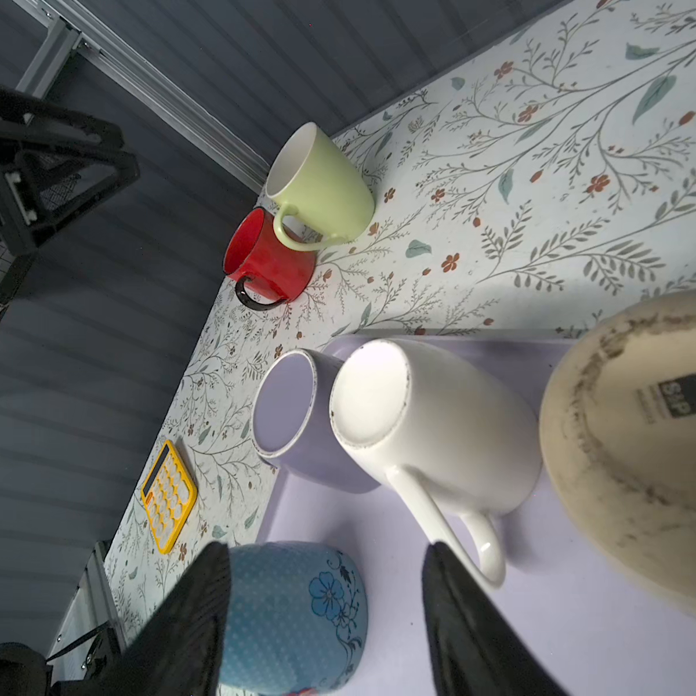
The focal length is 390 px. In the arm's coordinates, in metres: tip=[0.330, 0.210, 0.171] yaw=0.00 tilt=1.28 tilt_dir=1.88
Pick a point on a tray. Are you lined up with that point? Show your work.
Tray: pixel (611, 641)
Spot straight below the gripper: (562, 614)
Offset right in the picture ≈ 0.016 m
Offset up in the picture ≈ -0.010 m
Picture right, in the arm's axes = (cos(yaw), sin(yaw)) = (cos(0.00), sin(0.00)) = (1.000, 0.000)
Picture up, in the arm's axes = (-sin(yaw), cos(yaw)) = (0.000, 1.000)
Move = offset right × picture right + offset up × picture up = 0.016 × (1.000, 0.000) + (-0.010) × (0.000, 1.000) = (0.016, -0.010) m
Goal = tip + move = (0.330, 0.210) + (0.016, -0.010) = (0.346, 0.200) m
Distance to move = √(0.016² + (-0.010)²) = 0.019 m
Lined up (within 0.02 m)? 0.019 < 0.02, so yes
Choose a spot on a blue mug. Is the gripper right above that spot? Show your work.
Blue mug: pixel (294, 636)
Spot straight below the gripper: (562, 614)
Offset right in the picture ≈ -0.130 m
Offset up in the picture ≈ -0.003 m
Picture right, in the arm's axes = (cos(yaw), sin(yaw)) = (cos(0.00), sin(0.00)) = (1.000, 0.000)
Picture up, in the arm's axes = (-sin(yaw), cos(yaw)) = (0.000, 1.000)
Move = offset right × picture right + offset up × picture up = -0.130 × (1.000, 0.000) + (-0.003) × (0.000, 1.000) = (-0.130, -0.003) m
Goal = tip + move = (0.330, 0.210) + (-0.130, -0.003) = (0.200, 0.207) m
Distance to move = √((-0.130)² + (-0.003)²) = 0.130 m
Lined up (within 0.02 m)? 0.130 ≥ 0.02, so no
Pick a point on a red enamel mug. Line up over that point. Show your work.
Red enamel mug: pixel (267, 269)
Spot straight below the gripper: (562, 614)
Offset right in the picture ≈ -0.186 m
Offset up in the picture ≈ 0.326 m
Picture right, in the arm's axes = (cos(yaw), sin(yaw)) = (cos(0.00), sin(0.00)) = (1.000, 0.000)
Picture up, in the arm's axes = (-sin(yaw), cos(yaw)) = (0.000, 1.000)
Move = offset right × picture right + offset up × picture up = -0.186 × (1.000, 0.000) + 0.326 × (0.000, 1.000) = (-0.186, 0.326) m
Goal = tip + move = (0.330, 0.210) + (-0.186, 0.326) = (0.144, 0.536) m
Distance to move = √((-0.186)² + 0.326²) = 0.375 m
Lined up before moving (within 0.02 m)? 0.375 ≥ 0.02, so no
